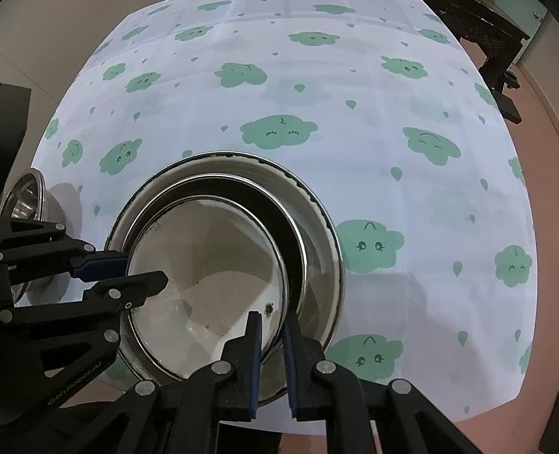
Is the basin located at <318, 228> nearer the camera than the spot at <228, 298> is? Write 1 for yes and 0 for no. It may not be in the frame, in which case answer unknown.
1
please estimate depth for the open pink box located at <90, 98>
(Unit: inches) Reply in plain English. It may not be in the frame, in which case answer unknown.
unknown
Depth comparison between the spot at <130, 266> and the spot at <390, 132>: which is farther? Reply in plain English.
The more distant is the spot at <390, 132>.
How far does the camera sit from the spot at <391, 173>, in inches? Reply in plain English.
It's 8.2 inches away.
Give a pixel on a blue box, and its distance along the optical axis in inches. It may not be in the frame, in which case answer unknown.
unknown
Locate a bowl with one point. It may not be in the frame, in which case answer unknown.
<206, 284>
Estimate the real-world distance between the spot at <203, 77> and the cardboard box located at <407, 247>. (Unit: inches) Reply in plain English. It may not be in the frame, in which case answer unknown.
unknown
